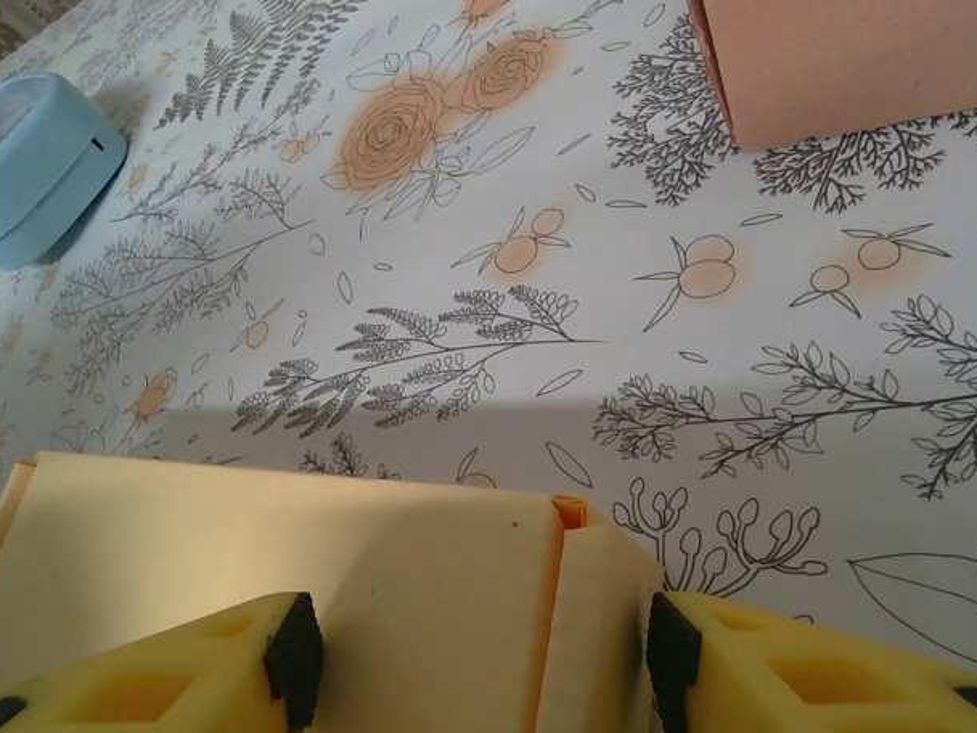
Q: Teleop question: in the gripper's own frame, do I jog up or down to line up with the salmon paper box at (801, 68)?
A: Shift up.
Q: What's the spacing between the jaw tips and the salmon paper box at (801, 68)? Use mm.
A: About 112 mm straight-line.
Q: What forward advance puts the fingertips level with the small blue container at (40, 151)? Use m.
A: 0.218 m in the pointing direction.
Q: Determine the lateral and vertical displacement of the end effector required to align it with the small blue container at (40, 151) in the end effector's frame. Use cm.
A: Move 18.9 cm left and 5.0 cm up.
